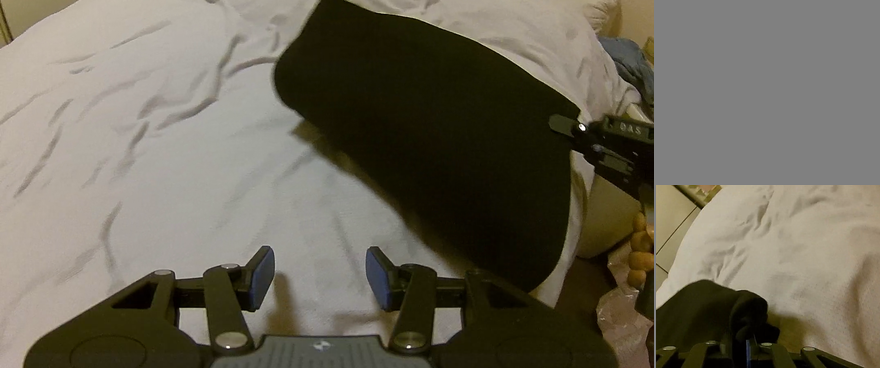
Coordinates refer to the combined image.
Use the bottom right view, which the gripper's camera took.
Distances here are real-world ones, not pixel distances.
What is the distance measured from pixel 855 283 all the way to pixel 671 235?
2.23 m

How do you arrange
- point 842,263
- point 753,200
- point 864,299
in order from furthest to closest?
point 753,200 > point 842,263 > point 864,299

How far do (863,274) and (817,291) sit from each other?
0.04 metres

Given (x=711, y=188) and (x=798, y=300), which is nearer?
(x=798, y=300)

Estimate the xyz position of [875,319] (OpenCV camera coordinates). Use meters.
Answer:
(0.084, 0.031, 0.130)

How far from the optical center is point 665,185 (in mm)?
1869

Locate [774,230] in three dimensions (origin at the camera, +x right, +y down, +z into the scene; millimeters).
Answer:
(13, -86, 360)

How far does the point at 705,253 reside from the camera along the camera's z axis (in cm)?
47.3

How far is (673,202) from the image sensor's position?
1.94 meters

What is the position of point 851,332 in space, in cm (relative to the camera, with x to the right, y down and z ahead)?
(6.5, 4.1, 13.4)

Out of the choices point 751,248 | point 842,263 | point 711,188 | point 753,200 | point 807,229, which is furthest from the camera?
point 711,188

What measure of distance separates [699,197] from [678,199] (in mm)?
269

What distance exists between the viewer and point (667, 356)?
0.07 metres

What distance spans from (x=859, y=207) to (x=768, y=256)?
0.524 feet

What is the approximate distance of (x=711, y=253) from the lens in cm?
45.8

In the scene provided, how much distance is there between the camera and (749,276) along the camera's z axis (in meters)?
0.31

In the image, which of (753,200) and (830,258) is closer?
(830,258)

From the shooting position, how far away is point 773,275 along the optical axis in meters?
0.25

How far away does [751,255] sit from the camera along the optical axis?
359 mm

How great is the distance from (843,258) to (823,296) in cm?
4.2

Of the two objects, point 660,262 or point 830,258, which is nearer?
point 830,258

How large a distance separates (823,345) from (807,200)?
0.789 ft

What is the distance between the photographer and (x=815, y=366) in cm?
7.2
